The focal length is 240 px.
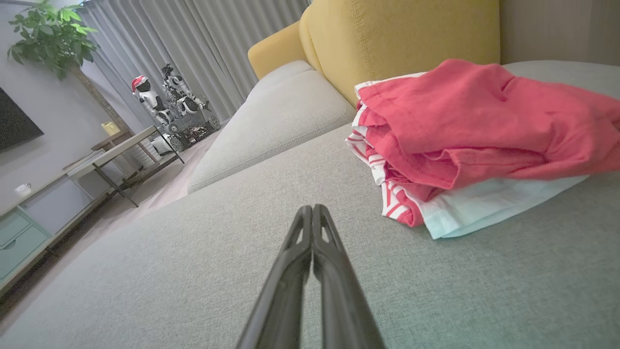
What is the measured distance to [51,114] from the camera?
2324mm

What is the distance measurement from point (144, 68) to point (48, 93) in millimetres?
1221

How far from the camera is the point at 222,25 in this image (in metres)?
3.106

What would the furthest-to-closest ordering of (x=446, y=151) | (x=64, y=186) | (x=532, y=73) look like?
(x=64, y=186) > (x=532, y=73) > (x=446, y=151)

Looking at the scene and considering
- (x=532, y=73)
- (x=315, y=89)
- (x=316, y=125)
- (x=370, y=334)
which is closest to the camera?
(x=370, y=334)

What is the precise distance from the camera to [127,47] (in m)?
3.106

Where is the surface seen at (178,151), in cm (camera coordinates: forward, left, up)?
(314.1, 174.7, 56.7)

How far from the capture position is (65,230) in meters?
1.880

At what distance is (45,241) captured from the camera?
5.636 ft

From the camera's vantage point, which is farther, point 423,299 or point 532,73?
point 532,73

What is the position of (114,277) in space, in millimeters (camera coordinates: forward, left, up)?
(337, 284, -119)

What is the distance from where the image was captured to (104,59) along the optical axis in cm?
310.9

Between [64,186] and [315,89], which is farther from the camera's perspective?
[64,186]

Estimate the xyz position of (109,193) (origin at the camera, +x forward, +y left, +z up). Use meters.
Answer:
(2.489, 2.137, 0.007)

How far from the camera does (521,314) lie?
0.129 metres

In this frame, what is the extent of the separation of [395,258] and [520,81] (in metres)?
0.192

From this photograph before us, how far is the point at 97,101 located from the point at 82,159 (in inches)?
36.87

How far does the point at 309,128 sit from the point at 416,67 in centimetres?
27.7

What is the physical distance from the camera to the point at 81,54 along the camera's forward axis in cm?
249.0

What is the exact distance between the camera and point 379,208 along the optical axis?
22.4cm

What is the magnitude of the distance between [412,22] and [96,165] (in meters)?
2.263

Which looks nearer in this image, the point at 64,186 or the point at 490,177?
the point at 490,177

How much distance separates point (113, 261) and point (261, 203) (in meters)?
0.280
